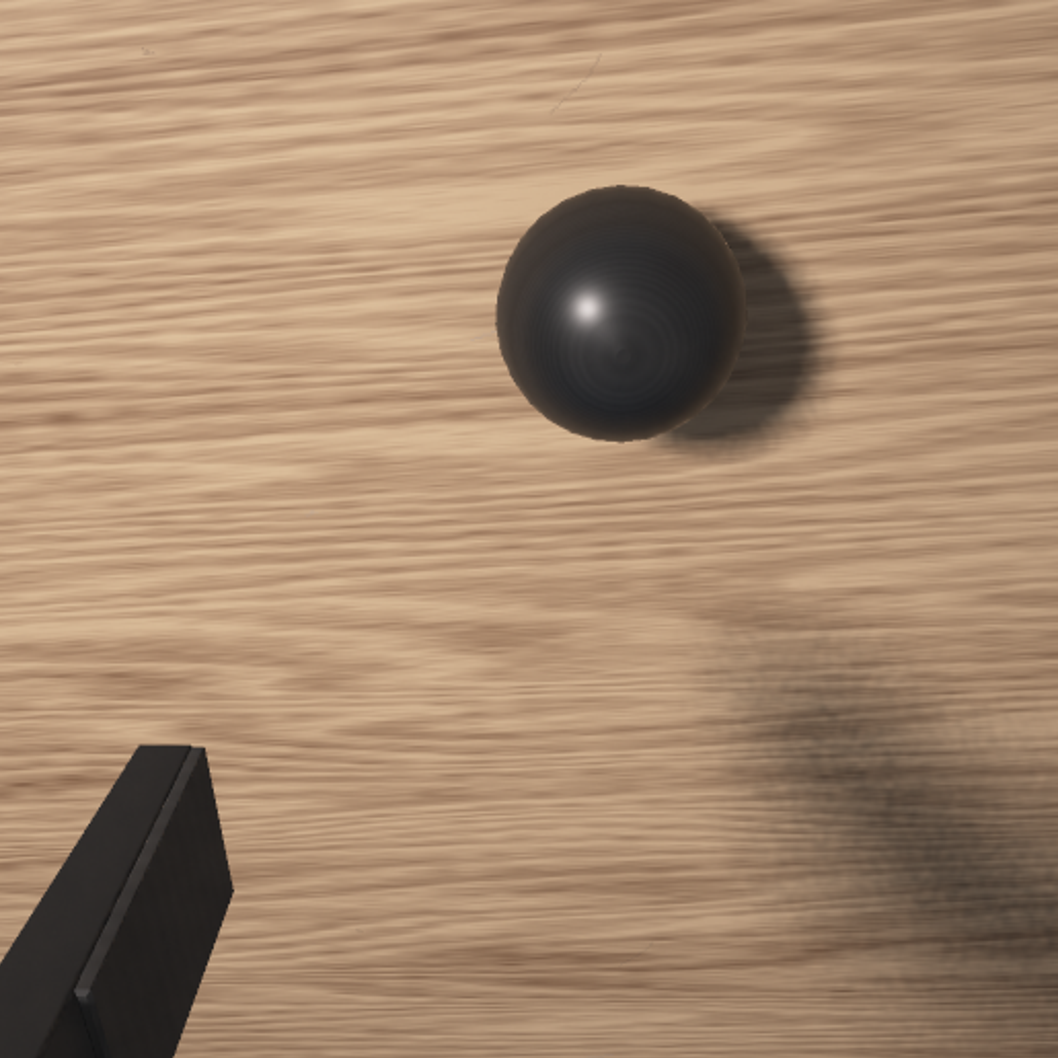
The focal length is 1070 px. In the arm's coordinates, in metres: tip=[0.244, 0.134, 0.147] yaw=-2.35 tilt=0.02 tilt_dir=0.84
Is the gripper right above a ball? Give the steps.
Ball: pixel (621, 313)
Where the gripper would land: (628, 396)
Error right in the image ≈ -0.003 m
Error up in the image ≈ 0.029 m
Image right, in the arm's axes = (cos(yaw), sin(yaw)) = (cos(-2.35), sin(-2.35)) = (-0.703, -0.711)
Image up, in the arm's axes = (-sin(yaw), cos(yaw)) = (0.711, -0.703)
Move = error right · image right + error up · image up = -0.003 · (-0.703, -0.711) + 0.029 · (0.711, -0.703) = (0.023, -0.018) m
Goal = tip + move = (0.244, 0.134) + (0.023, -0.018) = (0.267, 0.116) m
Length of the move = √(0.023² + (-0.018)²) = 0.029 m
Lined up (within 0.02 m)? 0.029 ≥ 0.02, so no
